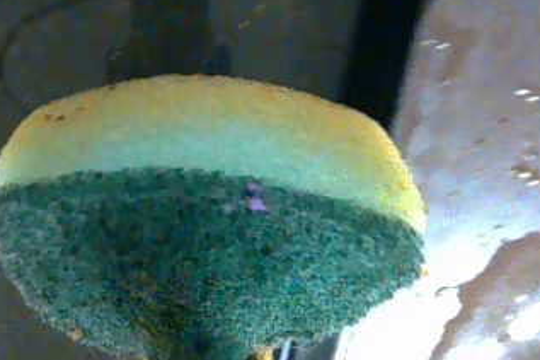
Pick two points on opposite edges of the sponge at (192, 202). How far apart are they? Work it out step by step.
Real size ≈ 5.0 cm
Edges: (93, 91), (315, 338)
Size in pixels = √((315 − 93)² + (338 − 91)²) = 332 px
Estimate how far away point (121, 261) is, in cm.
7.5
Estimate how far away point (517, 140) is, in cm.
24.7
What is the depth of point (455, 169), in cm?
25.0
